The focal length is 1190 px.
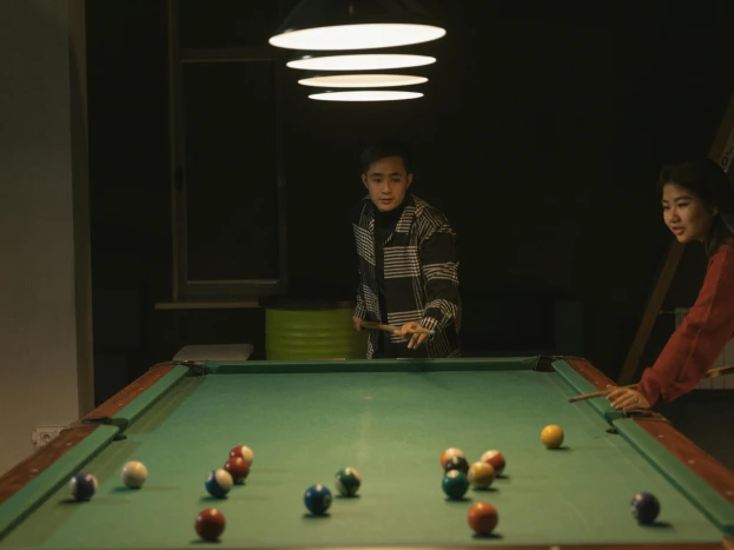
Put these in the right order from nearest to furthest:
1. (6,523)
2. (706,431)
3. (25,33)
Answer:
(6,523)
(25,33)
(706,431)

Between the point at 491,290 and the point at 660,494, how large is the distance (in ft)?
15.7

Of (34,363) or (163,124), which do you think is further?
(163,124)

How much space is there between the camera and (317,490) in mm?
2190

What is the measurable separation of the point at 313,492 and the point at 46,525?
48 cm

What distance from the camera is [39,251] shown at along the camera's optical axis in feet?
16.8

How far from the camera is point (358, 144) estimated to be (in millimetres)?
6976

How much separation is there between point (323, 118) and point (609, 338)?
2.16 m

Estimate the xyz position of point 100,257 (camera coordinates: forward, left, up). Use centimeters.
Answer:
(705, 157, 10)

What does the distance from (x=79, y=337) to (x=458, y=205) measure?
266 centimetres

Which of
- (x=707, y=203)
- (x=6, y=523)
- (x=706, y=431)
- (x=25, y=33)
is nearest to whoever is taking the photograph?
(x=6, y=523)

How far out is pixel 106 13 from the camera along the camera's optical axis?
6898mm

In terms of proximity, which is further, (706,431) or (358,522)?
(706,431)

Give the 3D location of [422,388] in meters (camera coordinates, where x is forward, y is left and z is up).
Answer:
(3.59, -0.17, -0.34)

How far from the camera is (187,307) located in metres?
7.02

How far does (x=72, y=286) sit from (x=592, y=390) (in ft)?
8.55

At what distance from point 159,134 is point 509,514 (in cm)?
518

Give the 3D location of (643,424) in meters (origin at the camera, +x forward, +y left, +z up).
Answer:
(2.85, -0.66, -0.36)

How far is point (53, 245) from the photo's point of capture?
5115 millimetres

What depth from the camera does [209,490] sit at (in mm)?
2350

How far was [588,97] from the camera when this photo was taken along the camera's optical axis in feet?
23.1

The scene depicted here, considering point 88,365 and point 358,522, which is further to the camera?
point 88,365

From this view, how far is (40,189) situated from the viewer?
510 cm
